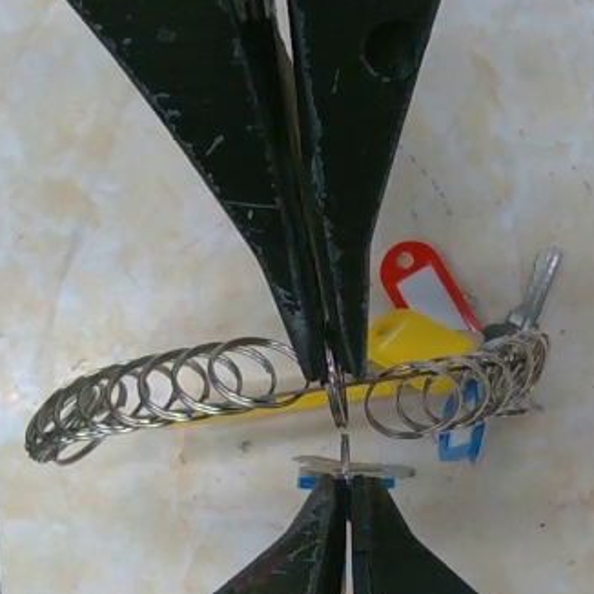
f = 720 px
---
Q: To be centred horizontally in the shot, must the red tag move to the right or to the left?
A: left
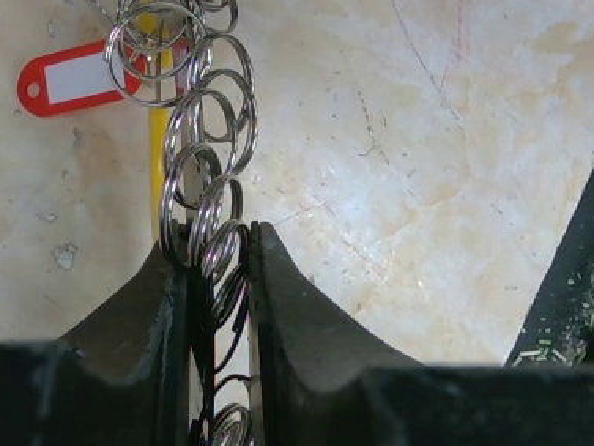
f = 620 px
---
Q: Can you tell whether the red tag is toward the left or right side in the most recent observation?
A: left
